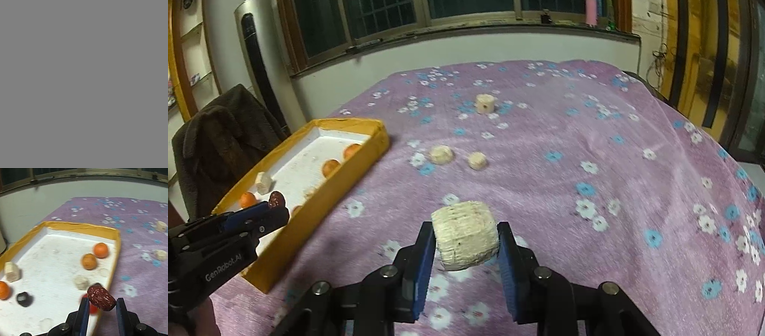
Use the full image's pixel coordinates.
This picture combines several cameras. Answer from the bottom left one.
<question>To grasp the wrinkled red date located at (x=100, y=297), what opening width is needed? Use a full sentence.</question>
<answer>Measured across, the wrinkled red date located at (x=100, y=297) comes to 1.7 cm.</answer>
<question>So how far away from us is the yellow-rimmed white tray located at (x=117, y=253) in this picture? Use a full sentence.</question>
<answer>The estimated depth of the yellow-rimmed white tray located at (x=117, y=253) from the camera is 23.9 cm.</answer>
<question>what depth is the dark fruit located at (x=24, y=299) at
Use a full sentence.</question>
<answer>From where the picture was taken, the dark fruit located at (x=24, y=299) is about 18.1 cm away.</answer>
